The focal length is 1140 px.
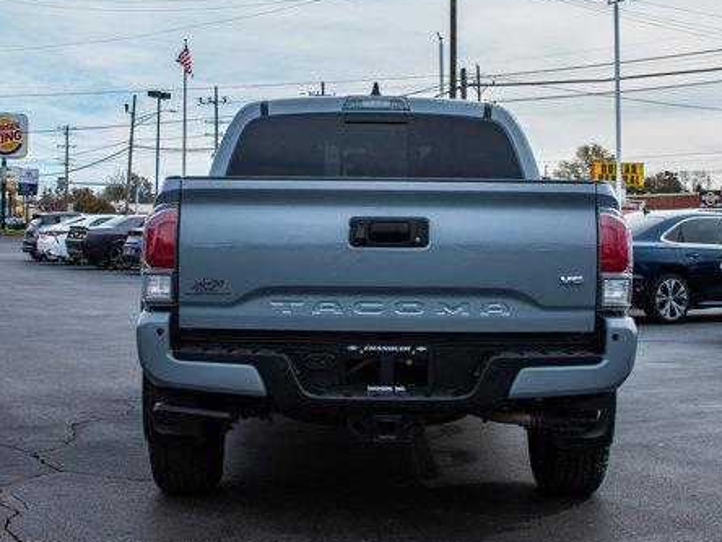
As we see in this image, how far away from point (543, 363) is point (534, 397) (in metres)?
0.16

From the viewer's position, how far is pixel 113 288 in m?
24.9

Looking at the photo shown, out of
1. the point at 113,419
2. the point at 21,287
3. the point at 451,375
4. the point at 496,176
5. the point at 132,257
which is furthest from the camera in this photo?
the point at 132,257

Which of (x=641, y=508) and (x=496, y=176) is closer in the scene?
(x=641, y=508)

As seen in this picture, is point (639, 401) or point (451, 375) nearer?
point (451, 375)

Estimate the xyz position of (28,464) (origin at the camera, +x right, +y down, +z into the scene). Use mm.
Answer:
(-1905, 1110, 6557)

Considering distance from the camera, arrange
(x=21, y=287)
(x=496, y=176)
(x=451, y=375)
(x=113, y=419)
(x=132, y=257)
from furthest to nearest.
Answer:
(x=132, y=257) > (x=21, y=287) > (x=113, y=419) > (x=496, y=176) > (x=451, y=375)

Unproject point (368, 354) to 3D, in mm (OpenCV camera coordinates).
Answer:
(32, 361, 4952)

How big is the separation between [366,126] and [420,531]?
253cm

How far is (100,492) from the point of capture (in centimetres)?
589

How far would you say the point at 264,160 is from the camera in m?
6.64

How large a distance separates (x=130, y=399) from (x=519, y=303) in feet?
15.9

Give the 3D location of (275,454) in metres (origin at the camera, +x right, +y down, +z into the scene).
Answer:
(-0.52, 1.12, 6.92)

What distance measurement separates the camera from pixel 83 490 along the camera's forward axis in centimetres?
592

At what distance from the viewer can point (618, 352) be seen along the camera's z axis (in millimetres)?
4988

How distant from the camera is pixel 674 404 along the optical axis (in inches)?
348

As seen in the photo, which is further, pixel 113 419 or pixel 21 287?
pixel 21 287

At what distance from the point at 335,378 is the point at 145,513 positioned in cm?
124

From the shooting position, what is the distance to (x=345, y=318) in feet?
16.1

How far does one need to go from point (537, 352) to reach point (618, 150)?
37.9 metres

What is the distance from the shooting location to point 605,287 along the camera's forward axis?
500 cm

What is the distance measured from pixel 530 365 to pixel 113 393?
5228 millimetres

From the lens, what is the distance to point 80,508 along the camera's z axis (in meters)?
5.55
